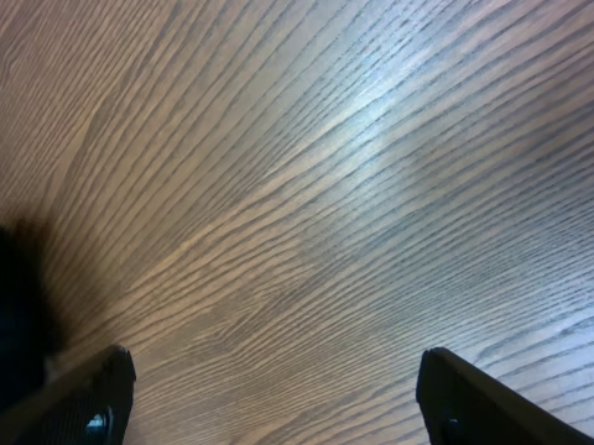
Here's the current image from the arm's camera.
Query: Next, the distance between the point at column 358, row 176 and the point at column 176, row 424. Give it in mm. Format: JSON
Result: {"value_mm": 307}
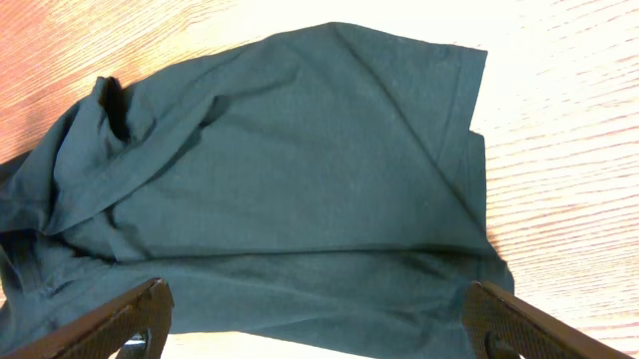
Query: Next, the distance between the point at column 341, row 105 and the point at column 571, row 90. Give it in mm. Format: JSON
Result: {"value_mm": 185}
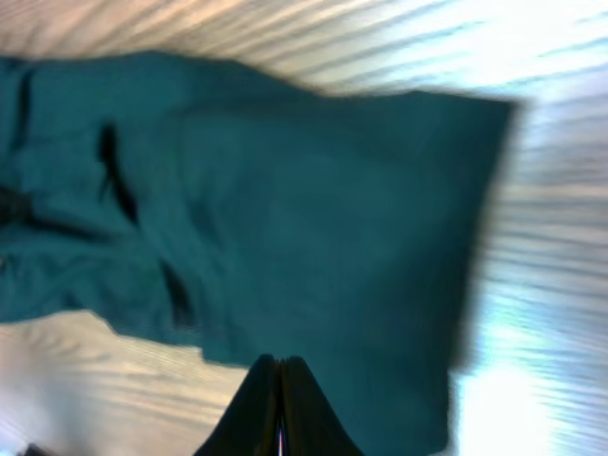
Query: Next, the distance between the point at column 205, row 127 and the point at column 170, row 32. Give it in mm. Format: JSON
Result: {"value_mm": 62}
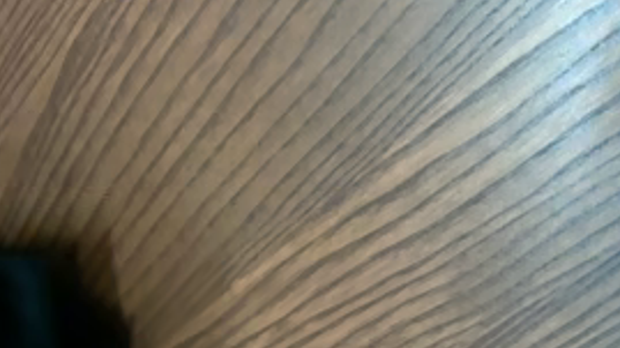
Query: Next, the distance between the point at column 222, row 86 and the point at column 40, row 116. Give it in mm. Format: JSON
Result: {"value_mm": 101}
